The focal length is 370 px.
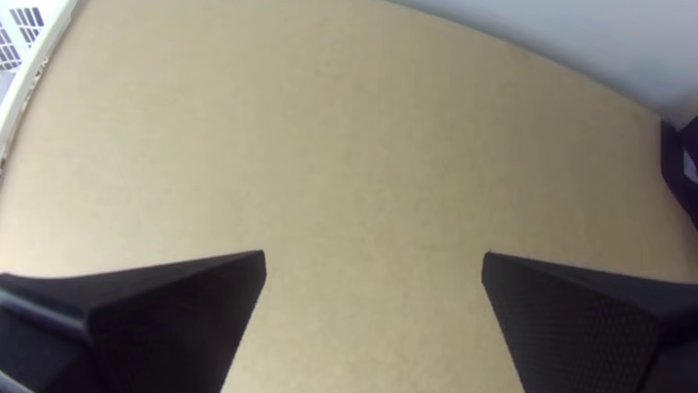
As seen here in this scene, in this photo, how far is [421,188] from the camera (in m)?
0.357

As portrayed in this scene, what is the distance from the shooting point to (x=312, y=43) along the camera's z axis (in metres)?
0.380

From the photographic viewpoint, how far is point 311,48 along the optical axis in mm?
377

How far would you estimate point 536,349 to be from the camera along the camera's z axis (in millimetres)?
74

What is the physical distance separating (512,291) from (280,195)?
0.253m

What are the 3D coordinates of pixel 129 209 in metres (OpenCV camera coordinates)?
(-0.188, 0.015, 0.275)

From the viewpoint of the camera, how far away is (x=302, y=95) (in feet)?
1.166

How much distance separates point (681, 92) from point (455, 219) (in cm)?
85.1

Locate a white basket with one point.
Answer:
(26, 77)

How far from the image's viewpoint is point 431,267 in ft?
1.093

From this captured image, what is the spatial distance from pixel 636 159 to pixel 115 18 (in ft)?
2.636

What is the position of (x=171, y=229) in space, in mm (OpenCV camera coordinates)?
(-148, 29, 282)

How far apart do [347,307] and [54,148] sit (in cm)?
31.1

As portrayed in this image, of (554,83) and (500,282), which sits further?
(554,83)

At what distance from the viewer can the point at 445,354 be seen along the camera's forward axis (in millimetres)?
308

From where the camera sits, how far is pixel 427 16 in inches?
17.68

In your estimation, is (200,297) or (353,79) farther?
(353,79)
